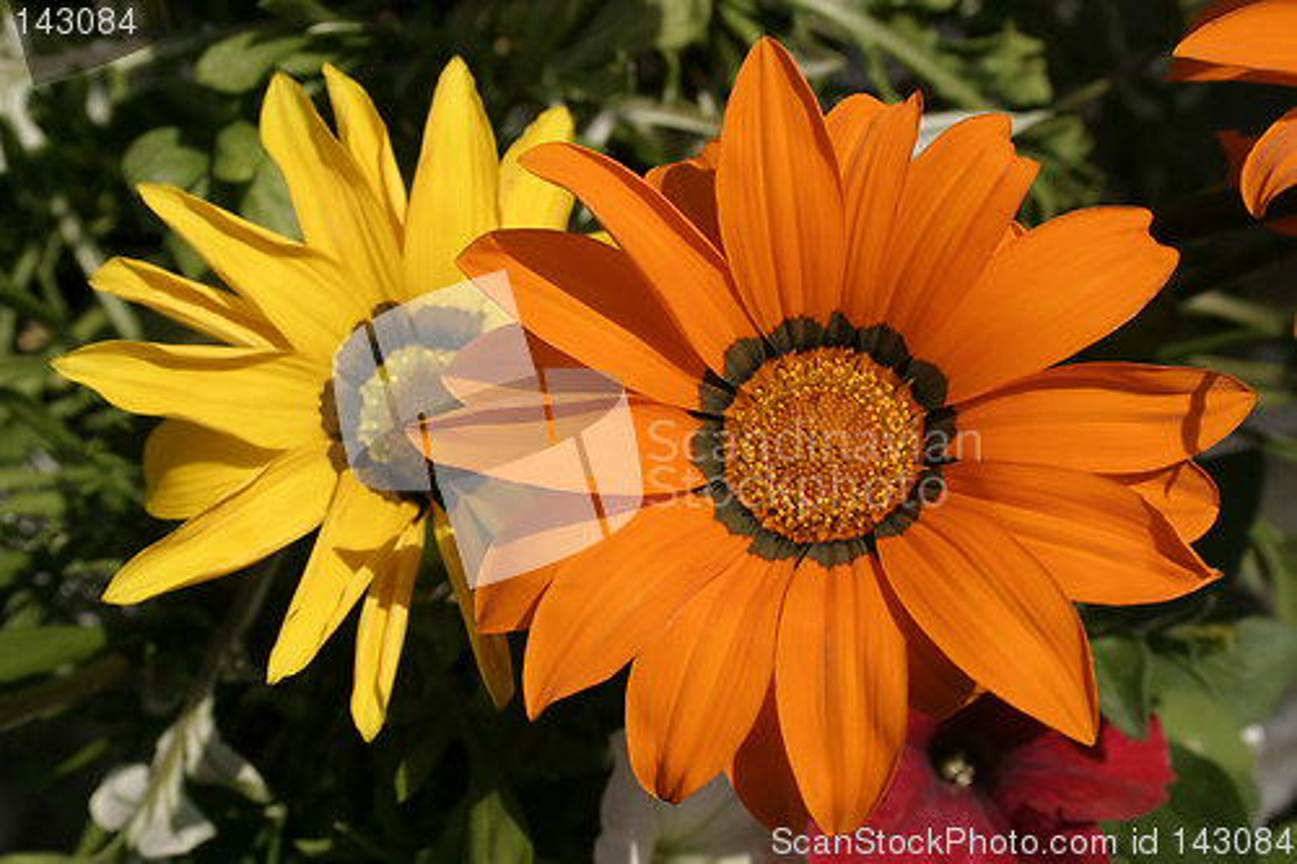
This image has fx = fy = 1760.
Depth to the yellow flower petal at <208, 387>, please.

17.0 cm

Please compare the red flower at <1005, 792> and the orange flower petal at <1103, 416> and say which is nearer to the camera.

the orange flower petal

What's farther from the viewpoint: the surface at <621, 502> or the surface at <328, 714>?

the surface at <328, 714>

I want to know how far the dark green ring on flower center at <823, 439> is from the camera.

18.0 cm

